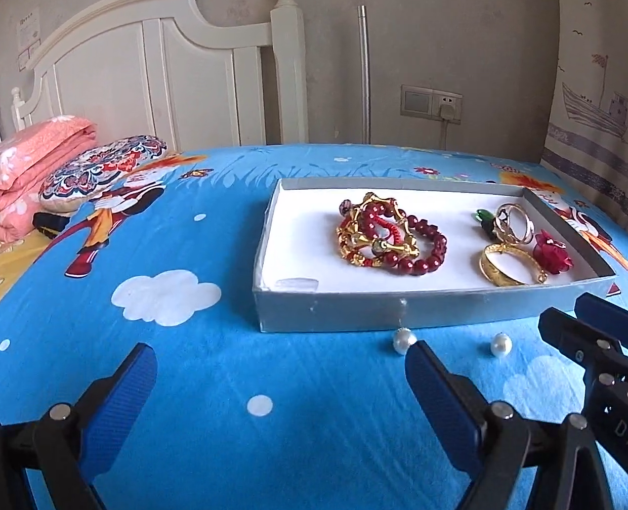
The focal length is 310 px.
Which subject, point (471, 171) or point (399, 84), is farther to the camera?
point (399, 84)

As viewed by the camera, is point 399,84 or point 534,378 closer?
point 534,378

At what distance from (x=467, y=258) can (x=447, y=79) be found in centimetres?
70.8

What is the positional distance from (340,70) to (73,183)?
0.739 meters

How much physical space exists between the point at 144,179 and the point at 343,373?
15.50 inches

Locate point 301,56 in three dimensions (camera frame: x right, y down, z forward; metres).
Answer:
(-0.019, -0.528, 0.711)

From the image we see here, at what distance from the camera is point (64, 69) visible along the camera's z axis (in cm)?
79.5

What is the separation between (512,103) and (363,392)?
91.2 centimetres

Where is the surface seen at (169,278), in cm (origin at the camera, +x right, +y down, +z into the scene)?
(-11.1, 1.8, 22.2)

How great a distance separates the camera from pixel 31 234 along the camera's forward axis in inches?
25.48

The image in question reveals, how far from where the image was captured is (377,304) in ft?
0.542

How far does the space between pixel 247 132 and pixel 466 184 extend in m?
0.718

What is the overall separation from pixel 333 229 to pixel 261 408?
0.550 feet

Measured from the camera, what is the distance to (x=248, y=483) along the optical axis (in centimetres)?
10.5

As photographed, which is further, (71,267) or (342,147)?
(342,147)

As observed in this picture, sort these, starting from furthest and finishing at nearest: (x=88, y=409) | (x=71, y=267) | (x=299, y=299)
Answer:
(x=71, y=267), (x=299, y=299), (x=88, y=409)

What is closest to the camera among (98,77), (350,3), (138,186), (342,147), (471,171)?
(138,186)

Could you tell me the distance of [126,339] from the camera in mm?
170

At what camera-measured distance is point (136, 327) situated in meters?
0.179

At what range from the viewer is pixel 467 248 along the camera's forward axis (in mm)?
249

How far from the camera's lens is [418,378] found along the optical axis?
10.1 cm

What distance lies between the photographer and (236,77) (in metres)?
0.766

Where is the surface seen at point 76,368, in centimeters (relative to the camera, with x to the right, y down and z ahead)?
(-14.7, 7.2, 14.4)
